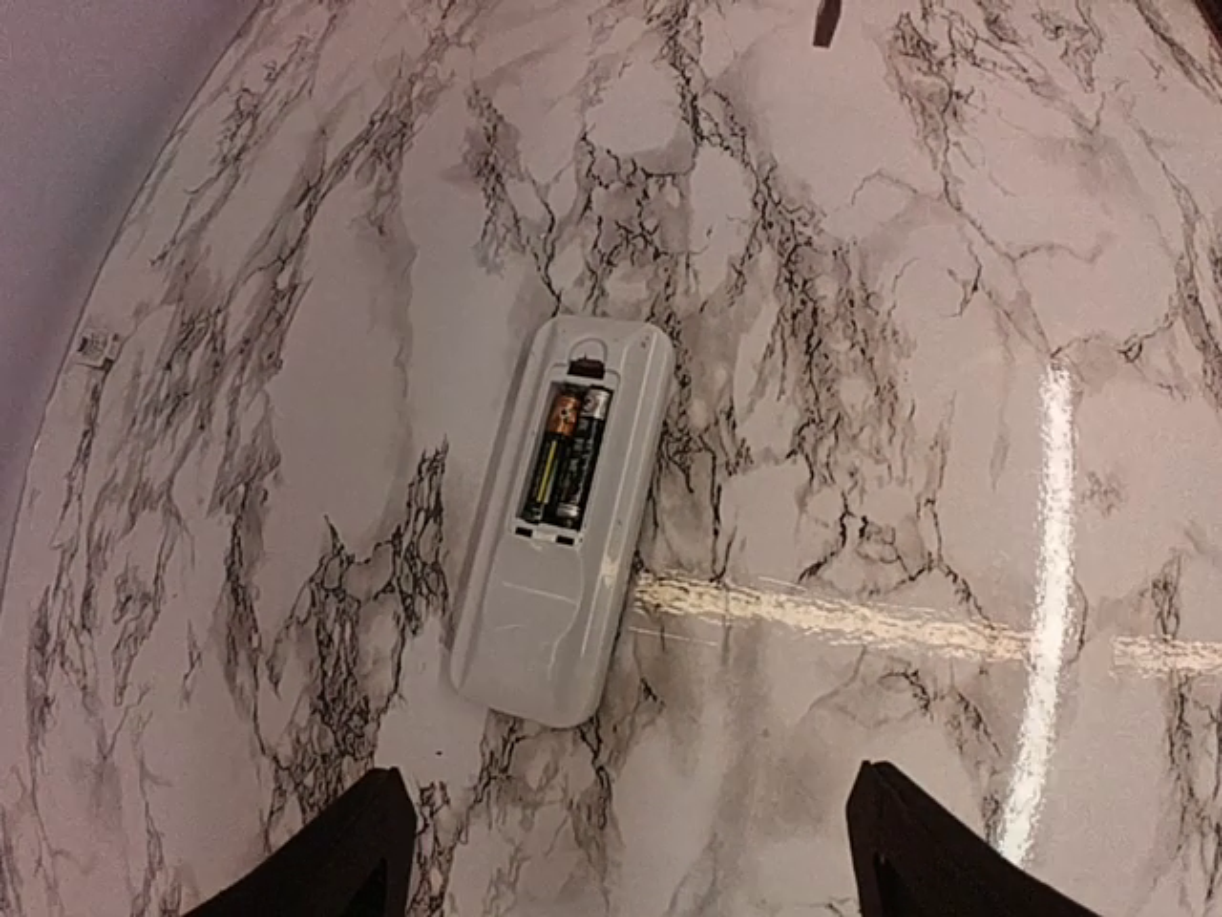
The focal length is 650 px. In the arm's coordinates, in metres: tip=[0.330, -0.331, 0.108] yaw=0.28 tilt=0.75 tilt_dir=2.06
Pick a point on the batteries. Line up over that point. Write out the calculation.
Batteries: pixel (575, 455)
Where the gripper would land: (695, 740)
Error right in the image ~ -0.032 m
Error up in the image ~ 0.088 m
Image right, in the arm's axes = (cos(yaw), sin(yaw)) = (cos(0.28), sin(0.28)) = (0.961, 0.276)
Image up, in the arm's axes = (-sin(yaw), cos(yaw)) = (-0.276, 0.961)
Move = error right * image right + error up * image up = -0.032 * (0.961, 0.276) + 0.088 * (-0.276, 0.961) = (-0.055, 0.076) m
New position = tip + move = (0.330, -0.331) + (-0.055, 0.076) = (0.275, -0.255) m
Length of the move = sqrt((-0.055)**2 + 0.076**2) = 0.094 m
Already lined up (within 0.02 m)? 0.094 >= 0.02, so no
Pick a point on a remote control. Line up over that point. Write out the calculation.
Remote control: pixel (545, 621)
Where the gripper would land: (695, 740)
Error right in the image ~ -0.040 m
Error up in the image ~ 0.037 m
Image right, in the arm's axes = (cos(yaw), sin(yaw)) = (cos(0.28), sin(0.28)) = (0.961, 0.276)
Image up, in the arm's axes = (-sin(yaw), cos(yaw)) = (-0.276, 0.961)
Move = error right * image right + error up * image up = -0.040 * (0.961, 0.276) + 0.037 * (-0.276, 0.961) = (-0.049, 0.025) m
New position = tip + move = (0.330, -0.331) + (-0.049, 0.025) = (0.281, -0.306) m
Length of the move = sqrt((-0.049)**2 + 0.025**2) = 0.055 m
Already lined up (within 0.02 m)? 0.055 >= 0.02, so no
